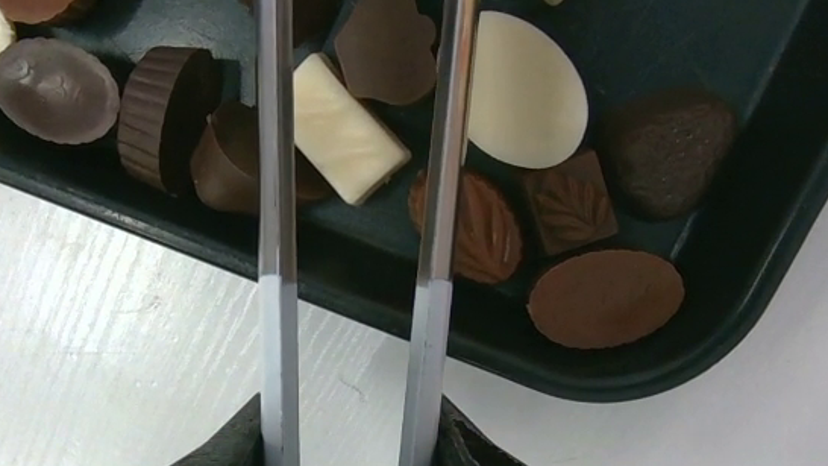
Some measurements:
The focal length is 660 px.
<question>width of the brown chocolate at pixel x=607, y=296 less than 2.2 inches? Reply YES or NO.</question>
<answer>YES</answer>
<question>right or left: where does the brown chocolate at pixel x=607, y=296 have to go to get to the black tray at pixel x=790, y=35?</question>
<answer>right</answer>
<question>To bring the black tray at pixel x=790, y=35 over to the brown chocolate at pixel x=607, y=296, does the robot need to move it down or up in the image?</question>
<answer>down</answer>
